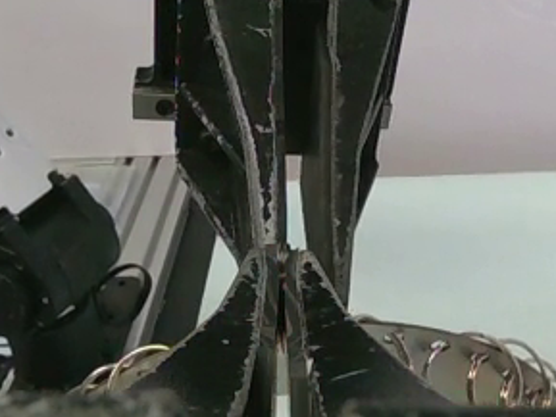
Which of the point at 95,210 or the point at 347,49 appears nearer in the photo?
the point at 347,49

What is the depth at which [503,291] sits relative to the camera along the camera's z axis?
1.903 ft

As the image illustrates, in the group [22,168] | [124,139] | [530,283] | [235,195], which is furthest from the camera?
[124,139]

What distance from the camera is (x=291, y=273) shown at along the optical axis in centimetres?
12.8

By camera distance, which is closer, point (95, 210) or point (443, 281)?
point (95, 210)

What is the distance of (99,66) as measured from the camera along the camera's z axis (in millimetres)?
745

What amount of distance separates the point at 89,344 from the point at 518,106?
0.461 m

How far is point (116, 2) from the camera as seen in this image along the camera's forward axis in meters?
0.708

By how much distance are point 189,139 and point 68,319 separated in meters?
0.310

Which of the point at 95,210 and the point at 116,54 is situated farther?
the point at 116,54

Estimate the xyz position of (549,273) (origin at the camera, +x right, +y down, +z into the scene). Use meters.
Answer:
(0.214, 0.051, 0.592)

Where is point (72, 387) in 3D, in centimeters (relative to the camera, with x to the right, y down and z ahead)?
(-14.0, 12.2, 51.9)

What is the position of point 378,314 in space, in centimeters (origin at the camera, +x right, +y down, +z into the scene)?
(7.6, 8.0, 57.2)

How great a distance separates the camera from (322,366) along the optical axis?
0.089 metres

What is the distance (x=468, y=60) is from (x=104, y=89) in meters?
0.360

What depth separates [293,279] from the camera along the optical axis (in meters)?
0.124

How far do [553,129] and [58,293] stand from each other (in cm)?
50.6

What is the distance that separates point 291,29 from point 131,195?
57.6cm

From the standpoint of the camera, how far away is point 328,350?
94 mm

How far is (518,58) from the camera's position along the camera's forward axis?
70.0cm

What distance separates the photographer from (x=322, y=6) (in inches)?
7.22

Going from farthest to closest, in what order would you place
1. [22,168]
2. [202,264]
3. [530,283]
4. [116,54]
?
[116,54] → [202,264] → [530,283] → [22,168]

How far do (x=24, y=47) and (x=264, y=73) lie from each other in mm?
632
